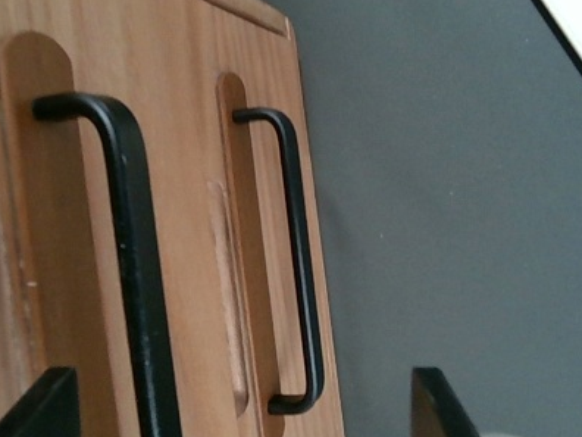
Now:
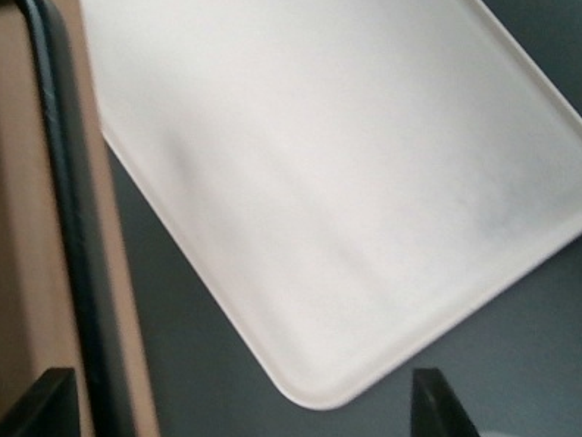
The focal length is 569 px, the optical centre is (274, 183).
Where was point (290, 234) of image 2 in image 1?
out of view
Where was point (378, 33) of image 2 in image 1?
out of view
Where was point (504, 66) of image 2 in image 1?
out of view
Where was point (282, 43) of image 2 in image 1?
out of view
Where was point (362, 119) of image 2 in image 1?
out of view
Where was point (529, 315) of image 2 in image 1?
out of view
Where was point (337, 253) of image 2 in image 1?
out of view
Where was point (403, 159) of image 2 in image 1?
out of view
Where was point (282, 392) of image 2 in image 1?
out of view
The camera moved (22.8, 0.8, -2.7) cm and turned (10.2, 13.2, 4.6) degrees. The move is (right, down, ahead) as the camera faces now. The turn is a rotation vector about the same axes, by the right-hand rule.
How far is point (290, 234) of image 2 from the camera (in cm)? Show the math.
In image 1: out of view, so can't triangulate
Depth ~ 40.3 cm
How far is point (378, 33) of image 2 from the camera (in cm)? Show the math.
In image 1: out of view, so can't triangulate
Depth ~ 40.4 cm
